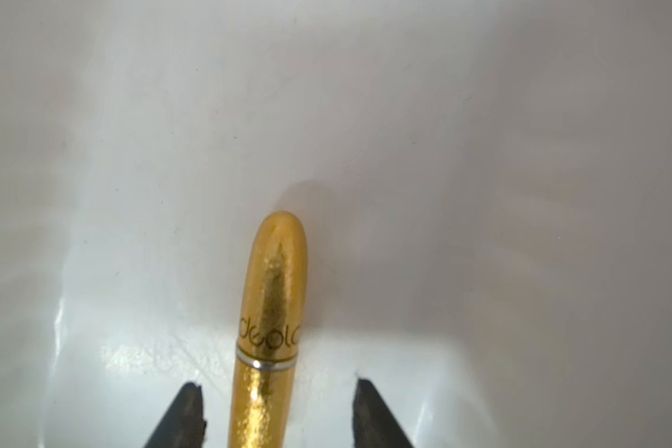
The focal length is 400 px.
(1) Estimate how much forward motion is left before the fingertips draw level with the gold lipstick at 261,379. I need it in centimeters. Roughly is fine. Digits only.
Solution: 2
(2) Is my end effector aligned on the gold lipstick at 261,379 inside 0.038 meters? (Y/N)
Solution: Y
